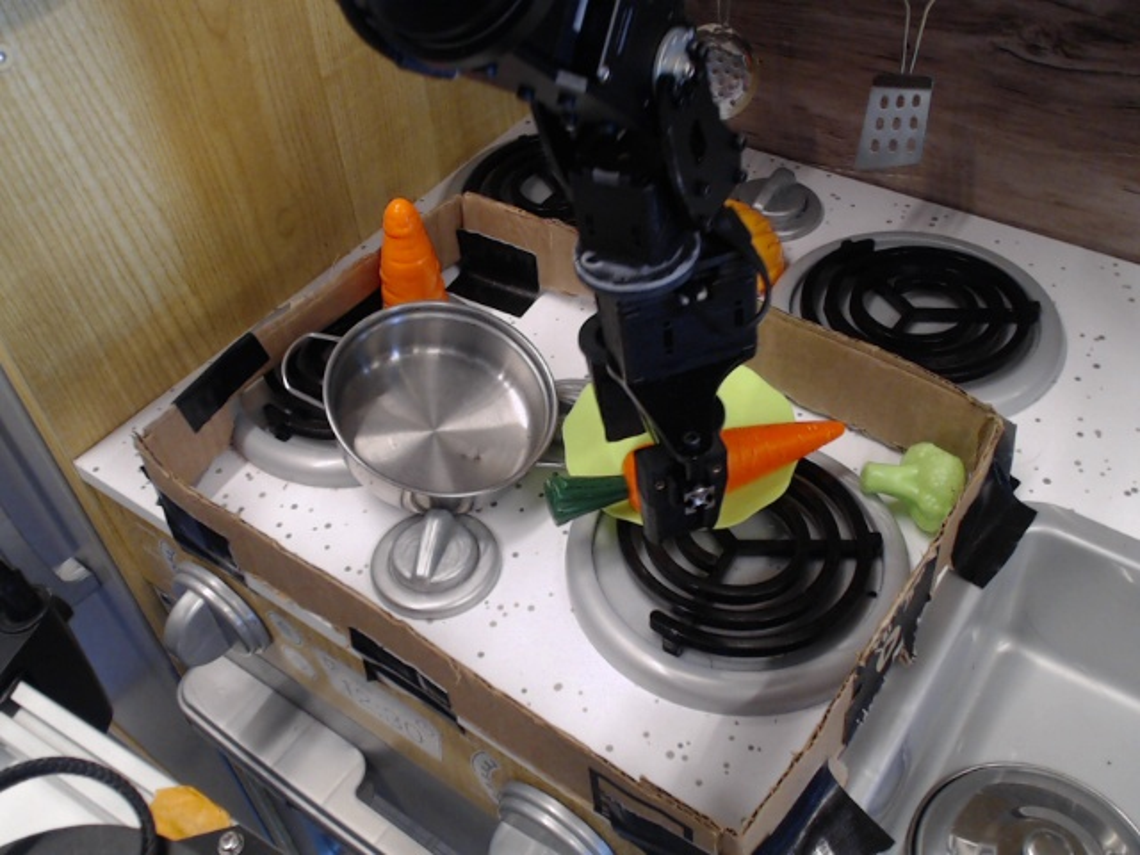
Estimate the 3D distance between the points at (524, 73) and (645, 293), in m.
0.094
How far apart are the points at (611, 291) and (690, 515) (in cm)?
9.9
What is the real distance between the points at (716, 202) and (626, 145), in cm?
3.3
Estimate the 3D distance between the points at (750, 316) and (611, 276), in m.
0.053
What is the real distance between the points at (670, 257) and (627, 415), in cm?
10.9
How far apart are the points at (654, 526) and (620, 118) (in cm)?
15.3
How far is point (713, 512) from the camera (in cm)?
38.6
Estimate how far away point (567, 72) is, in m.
0.260
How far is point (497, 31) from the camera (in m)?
0.219
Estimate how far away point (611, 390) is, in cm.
41.4
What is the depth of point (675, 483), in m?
0.357
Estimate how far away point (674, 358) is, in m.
0.355
